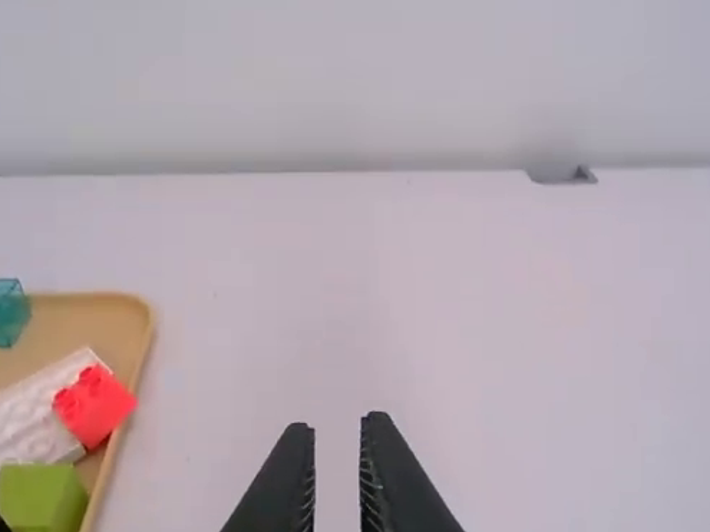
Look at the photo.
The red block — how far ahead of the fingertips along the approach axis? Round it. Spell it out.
fifteen centimetres
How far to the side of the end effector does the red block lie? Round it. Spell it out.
left: thirteen centimetres
